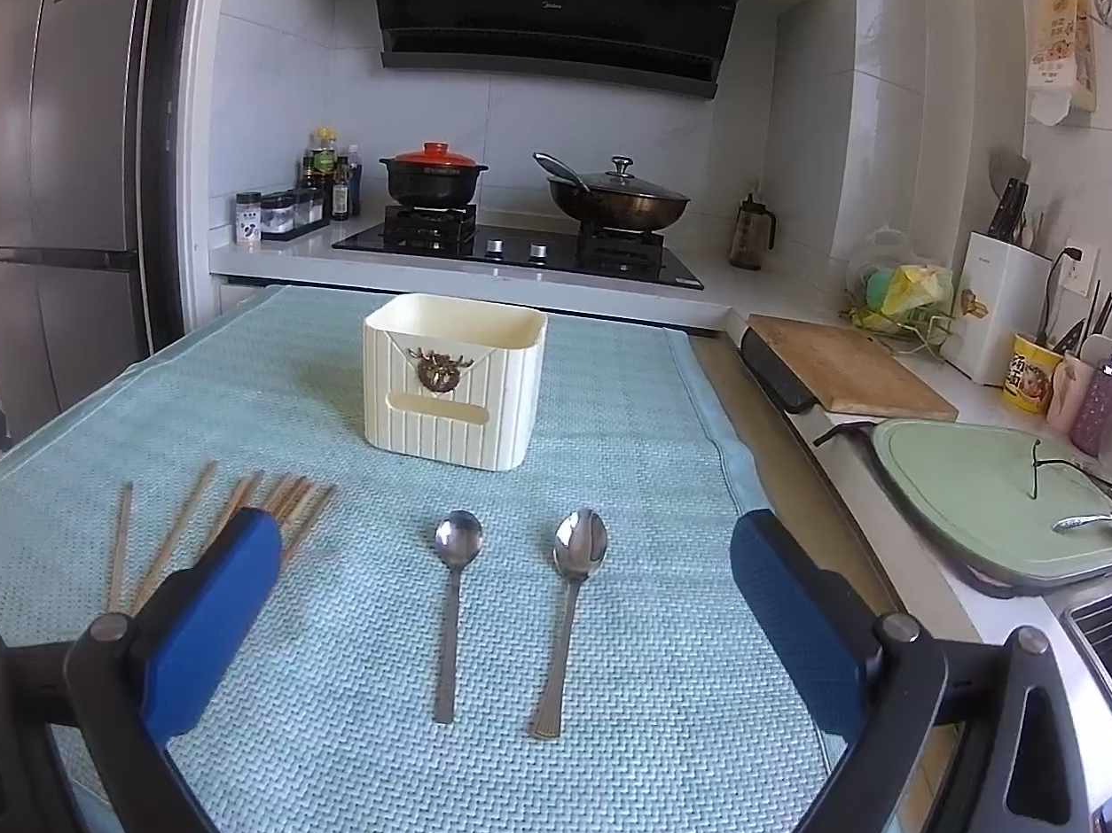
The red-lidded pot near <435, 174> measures 20.9 centimetres across.
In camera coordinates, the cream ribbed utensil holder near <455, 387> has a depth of 47.8 centimetres.
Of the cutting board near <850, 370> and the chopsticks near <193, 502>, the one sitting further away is the cutting board.
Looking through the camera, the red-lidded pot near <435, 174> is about 114.0 centimetres away.
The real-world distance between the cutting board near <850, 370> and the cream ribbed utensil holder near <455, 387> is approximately 51.2 centimetres.
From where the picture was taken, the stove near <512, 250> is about 113.5 centimetres away.
